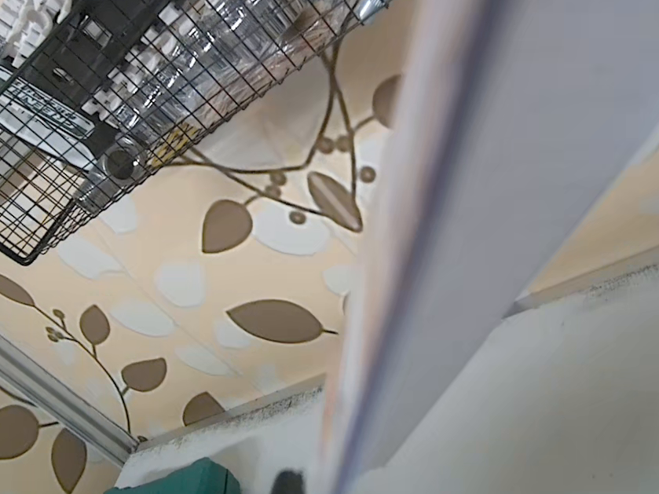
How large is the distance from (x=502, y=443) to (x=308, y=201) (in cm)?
25.5

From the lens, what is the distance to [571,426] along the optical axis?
16.15 inches

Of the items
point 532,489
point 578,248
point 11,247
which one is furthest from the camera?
point 578,248

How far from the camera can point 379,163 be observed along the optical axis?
1.550 feet

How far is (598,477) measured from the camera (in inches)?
14.81

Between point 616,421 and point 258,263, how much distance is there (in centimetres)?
35.1

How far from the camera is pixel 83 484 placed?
32.87 inches

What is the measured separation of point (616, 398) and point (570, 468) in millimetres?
57

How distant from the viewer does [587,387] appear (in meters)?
0.421

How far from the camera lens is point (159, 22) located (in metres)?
0.272

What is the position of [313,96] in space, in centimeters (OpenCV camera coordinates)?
(-1.4, -12.3, 44.6)

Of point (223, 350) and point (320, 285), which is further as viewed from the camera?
point (223, 350)

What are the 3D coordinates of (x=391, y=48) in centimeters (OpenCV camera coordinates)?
(4.9, -14.8, 40.9)

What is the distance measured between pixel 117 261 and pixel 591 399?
50.2cm

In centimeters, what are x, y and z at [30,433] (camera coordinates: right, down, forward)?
(-45.2, 25.8, 79.3)

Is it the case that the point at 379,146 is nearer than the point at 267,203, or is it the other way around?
the point at 379,146

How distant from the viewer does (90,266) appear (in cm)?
64.0

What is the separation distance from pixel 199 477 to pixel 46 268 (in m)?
0.311

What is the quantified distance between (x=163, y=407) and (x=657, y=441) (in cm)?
64.4

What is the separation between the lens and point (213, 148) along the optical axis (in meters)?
0.498

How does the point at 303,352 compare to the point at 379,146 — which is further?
the point at 303,352

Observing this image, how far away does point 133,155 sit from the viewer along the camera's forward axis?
343 mm

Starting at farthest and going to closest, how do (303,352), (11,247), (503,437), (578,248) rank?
(303,352) > (578,248) > (503,437) > (11,247)
